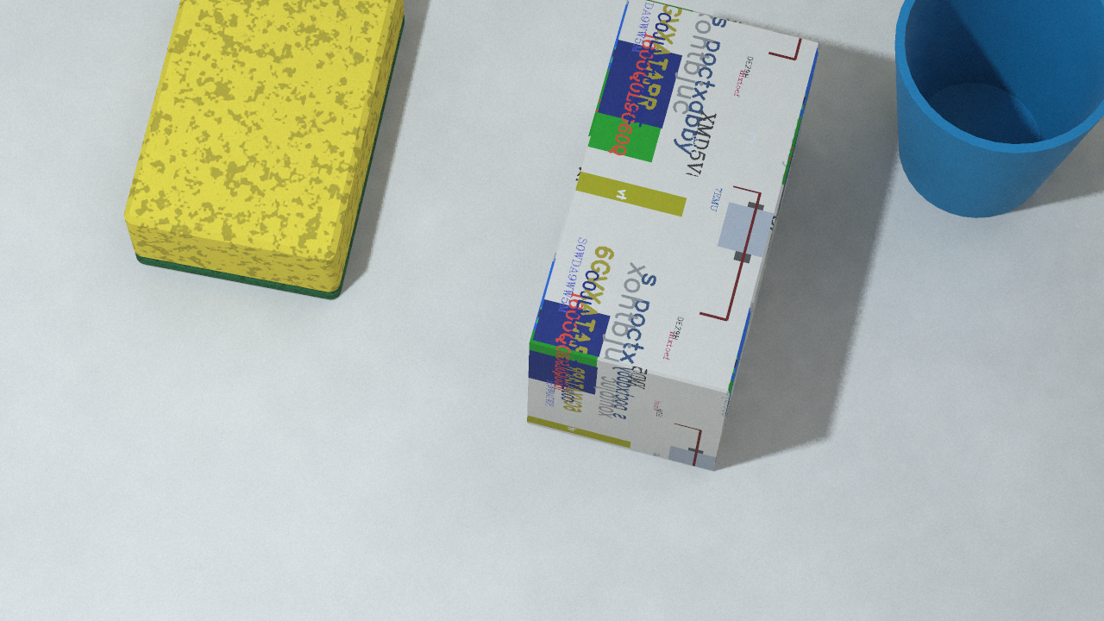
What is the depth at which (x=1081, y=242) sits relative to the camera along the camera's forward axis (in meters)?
1.019

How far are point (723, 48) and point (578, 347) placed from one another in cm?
10.8

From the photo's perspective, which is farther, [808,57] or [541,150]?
[541,150]

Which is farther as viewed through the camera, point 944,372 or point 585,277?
point 944,372

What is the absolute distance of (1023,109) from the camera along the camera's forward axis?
1.031 meters

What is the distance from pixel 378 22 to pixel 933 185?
0.618ft

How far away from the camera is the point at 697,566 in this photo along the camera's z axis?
0.979m

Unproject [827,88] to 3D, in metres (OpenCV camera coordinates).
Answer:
(0.093, -0.075, 1.037)

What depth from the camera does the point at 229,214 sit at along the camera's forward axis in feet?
3.205

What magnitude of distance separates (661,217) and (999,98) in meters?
0.158

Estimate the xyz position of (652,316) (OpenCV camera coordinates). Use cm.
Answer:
(3.0, 0.2, 92.4)

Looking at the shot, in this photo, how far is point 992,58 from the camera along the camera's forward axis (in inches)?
40.18

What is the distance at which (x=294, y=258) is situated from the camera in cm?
97.7

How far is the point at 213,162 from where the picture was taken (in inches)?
38.70

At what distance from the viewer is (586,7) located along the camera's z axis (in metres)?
1.046

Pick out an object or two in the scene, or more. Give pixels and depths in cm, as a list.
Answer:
- cup (994, 96): 103.3 cm

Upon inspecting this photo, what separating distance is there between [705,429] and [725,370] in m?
0.040
